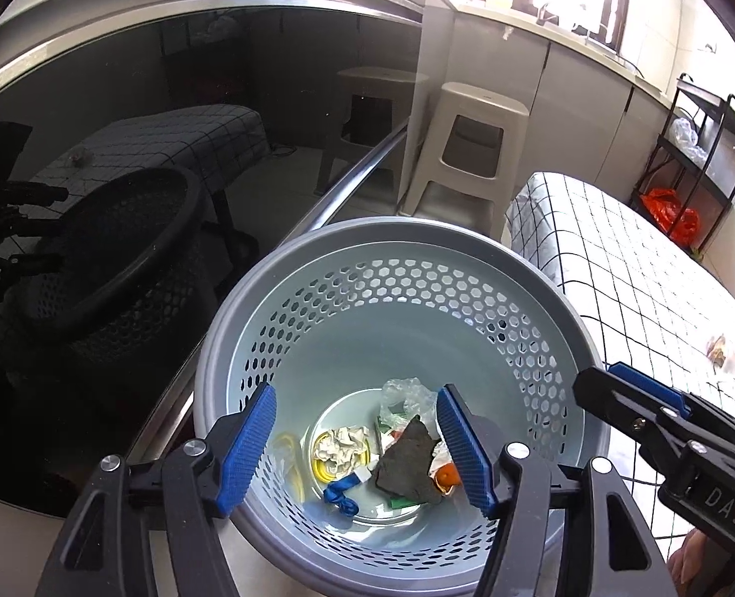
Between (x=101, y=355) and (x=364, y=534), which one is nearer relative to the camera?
(x=101, y=355)

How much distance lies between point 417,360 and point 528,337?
13.7 centimetres

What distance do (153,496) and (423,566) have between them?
15.0 cm

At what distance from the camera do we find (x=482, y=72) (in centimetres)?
84.5

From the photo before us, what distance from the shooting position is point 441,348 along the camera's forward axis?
0.317m

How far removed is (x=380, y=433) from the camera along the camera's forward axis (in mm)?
347

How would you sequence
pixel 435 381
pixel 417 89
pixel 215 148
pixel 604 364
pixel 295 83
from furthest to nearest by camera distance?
1. pixel 295 83
2. pixel 417 89
3. pixel 215 148
4. pixel 435 381
5. pixel 604 364

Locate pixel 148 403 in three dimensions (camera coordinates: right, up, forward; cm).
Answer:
(-18.2, -8.6, 19.7)

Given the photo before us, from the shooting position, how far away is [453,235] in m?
0.241

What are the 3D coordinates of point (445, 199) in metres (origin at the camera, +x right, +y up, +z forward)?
(0.299, 0.379, 1.107)

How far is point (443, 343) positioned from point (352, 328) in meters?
0.096

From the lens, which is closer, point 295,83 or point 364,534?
point 364,534

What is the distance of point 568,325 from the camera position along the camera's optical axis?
196 mm

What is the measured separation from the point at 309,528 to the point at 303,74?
1.475 metres

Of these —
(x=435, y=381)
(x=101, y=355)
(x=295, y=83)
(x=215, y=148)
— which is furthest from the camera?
(x=295, y=83)

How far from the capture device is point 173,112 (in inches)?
22.13

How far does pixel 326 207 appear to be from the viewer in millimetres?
405

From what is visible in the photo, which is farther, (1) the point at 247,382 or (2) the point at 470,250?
(2) the point at 470,250

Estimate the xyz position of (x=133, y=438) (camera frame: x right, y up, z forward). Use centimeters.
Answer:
(-18.7, -11.1, 17.4)

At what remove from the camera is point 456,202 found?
1.096 m

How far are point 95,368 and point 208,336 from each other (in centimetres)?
11.3

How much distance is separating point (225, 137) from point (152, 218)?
27.7 cm

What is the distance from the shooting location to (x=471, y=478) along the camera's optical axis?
7.4cm
